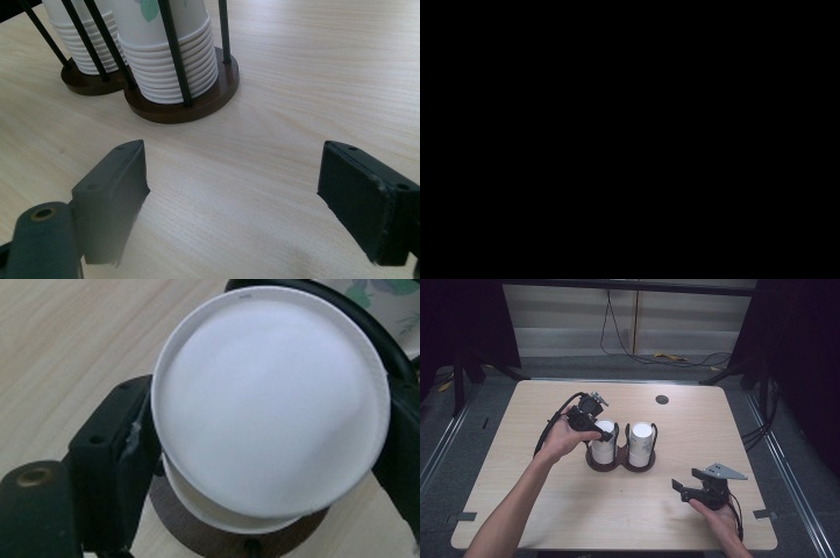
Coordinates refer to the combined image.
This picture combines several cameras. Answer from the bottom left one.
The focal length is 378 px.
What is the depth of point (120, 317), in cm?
24.5
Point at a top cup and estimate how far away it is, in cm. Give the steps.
Pixel: (271, 395)
Endpoints: (244, 289), (298, 516)
Size in the image = √((298 - 244)² + (516 - 289)²) = 233 px
True size ≈ 5.0 cm
Distance from the camera = focal length × true size / size in the image = 378 × 5.0 / 233 = 8.1 cm
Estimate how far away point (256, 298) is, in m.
0.09
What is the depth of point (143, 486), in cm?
8.3
